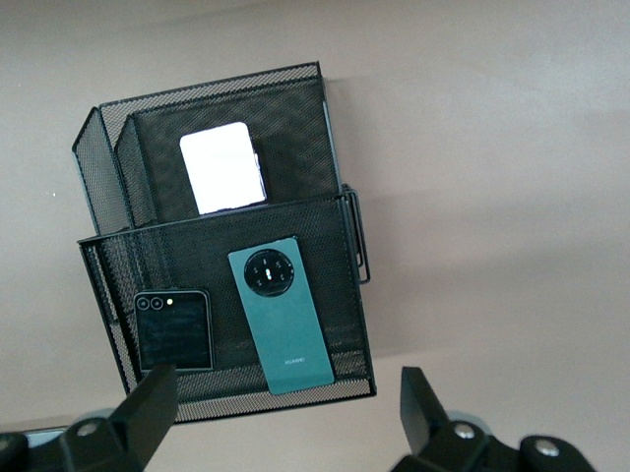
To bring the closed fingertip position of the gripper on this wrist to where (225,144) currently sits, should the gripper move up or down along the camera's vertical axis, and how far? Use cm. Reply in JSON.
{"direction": "up", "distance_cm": 15.7}

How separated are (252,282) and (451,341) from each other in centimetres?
30.2

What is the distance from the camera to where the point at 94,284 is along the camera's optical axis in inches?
14.12

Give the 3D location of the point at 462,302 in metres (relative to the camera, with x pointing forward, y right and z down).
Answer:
(0.502, 0.191, 0.086)

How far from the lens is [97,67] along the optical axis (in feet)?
1.518

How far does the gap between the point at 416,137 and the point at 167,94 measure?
29.0cm

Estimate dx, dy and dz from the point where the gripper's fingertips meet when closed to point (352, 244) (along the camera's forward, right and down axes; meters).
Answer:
(0.193, 0.044, -0.053)

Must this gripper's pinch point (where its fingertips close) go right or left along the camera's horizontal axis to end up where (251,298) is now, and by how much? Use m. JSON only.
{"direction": "left", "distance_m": 0.052}

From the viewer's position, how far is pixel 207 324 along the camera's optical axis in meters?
0.373

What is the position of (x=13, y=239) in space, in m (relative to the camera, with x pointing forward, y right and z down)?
(0.507, -0.409, 0.003)

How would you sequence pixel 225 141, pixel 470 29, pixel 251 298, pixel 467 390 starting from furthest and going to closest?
pixel 467 390, pixel 470 29, pixel 225 141, pixel 251 298

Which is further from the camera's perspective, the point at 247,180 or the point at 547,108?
the point at 547,108

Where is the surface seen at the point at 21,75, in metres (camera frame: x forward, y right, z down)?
(0.467, -0.366, -0.201)

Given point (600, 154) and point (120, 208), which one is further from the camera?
point (600, 154)

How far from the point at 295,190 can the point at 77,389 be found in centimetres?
43.0

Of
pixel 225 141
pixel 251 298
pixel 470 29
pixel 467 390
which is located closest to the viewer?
pixel 251 298

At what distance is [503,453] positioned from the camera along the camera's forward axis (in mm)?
103

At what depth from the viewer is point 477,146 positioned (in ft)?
1.526

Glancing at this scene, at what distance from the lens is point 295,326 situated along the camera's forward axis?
1.208 feet

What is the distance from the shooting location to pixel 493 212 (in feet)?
1.572

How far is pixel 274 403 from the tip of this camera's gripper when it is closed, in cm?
24.2

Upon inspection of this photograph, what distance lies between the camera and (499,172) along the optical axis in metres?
0.470

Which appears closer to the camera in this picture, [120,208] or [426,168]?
[120,208]

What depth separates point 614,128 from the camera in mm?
456

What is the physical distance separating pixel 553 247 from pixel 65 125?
0.640 meters

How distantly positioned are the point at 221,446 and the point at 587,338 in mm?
532
